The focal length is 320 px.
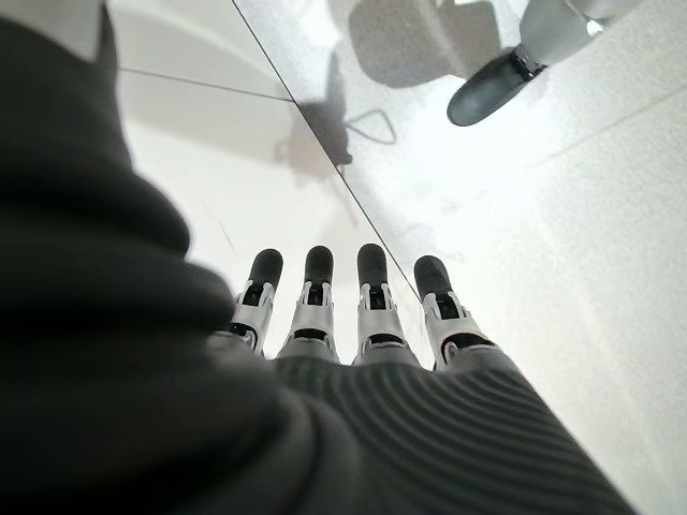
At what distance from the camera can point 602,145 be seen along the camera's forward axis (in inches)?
18.69

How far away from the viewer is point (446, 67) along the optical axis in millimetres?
491

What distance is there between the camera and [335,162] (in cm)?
58.1

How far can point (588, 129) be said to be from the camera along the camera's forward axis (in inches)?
18.61

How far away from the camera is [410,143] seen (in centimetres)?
54.0

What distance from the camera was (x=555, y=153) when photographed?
49.4 centimetres

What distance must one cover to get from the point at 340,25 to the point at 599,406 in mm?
847

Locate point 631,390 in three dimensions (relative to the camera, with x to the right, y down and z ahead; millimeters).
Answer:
(597, 244, 585)

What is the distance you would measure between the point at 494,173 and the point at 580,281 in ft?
0.802

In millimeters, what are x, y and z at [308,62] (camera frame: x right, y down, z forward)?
(-12, -335, 536)

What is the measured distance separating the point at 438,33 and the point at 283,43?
0.811ft

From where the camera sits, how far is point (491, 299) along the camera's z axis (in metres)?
0.597

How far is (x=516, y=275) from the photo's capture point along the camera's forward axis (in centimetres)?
57.0

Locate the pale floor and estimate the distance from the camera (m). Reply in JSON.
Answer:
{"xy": [580, 215], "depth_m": 0.513}

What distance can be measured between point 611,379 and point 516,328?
19.9 cm
